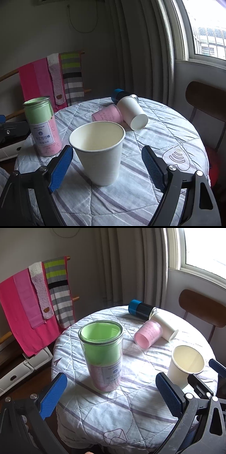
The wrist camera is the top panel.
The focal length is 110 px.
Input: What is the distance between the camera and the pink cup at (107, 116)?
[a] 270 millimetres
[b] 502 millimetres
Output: a
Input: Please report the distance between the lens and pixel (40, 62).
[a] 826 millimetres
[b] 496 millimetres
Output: a
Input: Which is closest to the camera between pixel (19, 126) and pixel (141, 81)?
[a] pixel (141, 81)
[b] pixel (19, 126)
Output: b
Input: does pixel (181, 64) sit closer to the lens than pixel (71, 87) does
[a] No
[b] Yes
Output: b
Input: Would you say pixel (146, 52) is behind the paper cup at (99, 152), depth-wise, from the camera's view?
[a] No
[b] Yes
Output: b
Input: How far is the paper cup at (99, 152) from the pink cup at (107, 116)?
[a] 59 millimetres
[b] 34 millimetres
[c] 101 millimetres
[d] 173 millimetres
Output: d
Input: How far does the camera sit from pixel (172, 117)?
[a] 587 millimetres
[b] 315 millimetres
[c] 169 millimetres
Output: b
